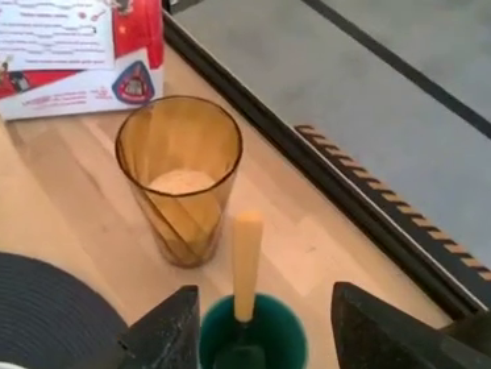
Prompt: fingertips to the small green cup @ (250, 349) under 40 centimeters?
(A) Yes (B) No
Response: A

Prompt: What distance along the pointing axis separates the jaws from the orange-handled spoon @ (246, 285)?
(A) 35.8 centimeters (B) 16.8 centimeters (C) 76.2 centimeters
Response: B

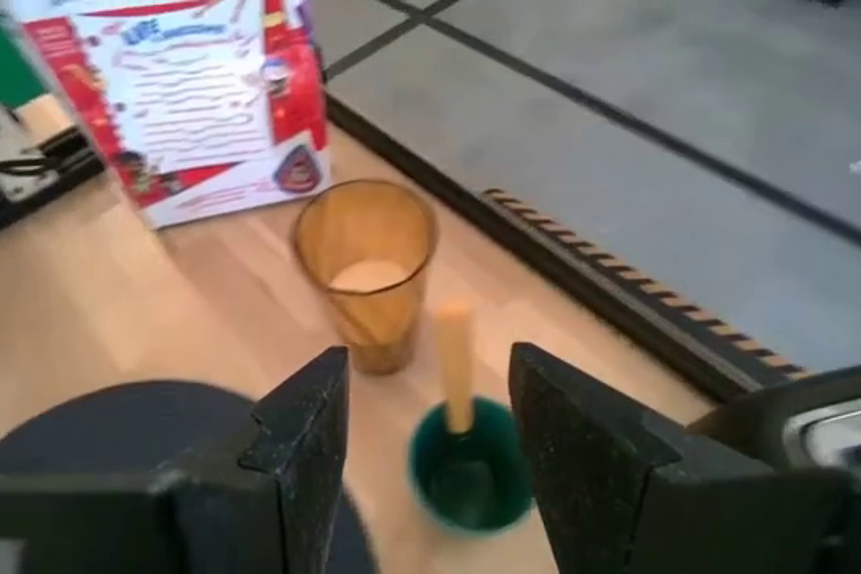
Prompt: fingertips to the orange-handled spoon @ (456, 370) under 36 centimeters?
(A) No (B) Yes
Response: B

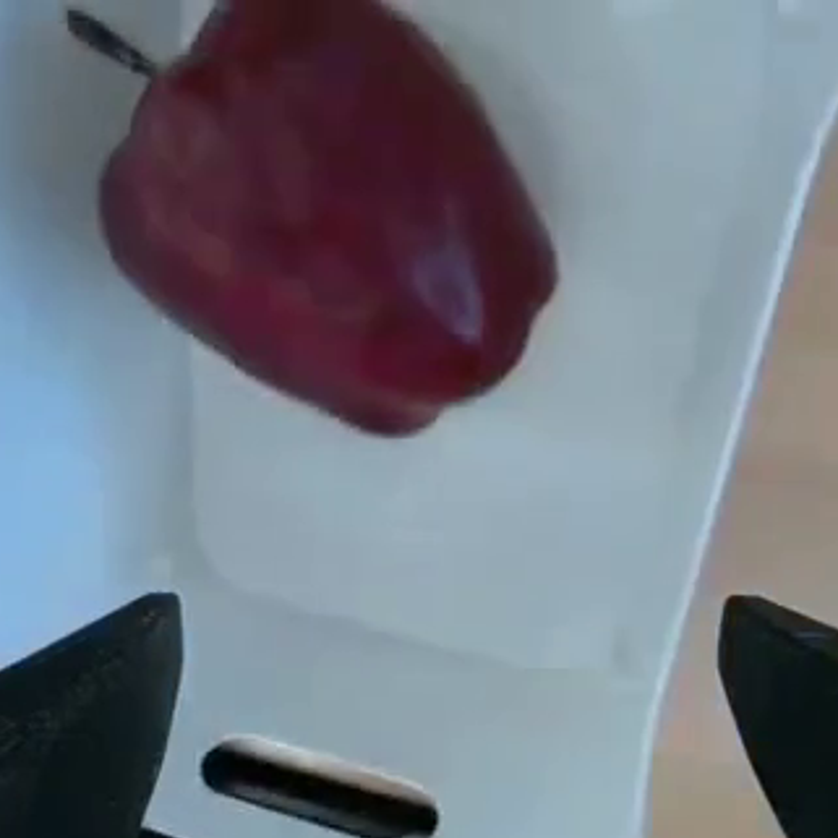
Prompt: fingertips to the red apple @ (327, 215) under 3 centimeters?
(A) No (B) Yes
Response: A

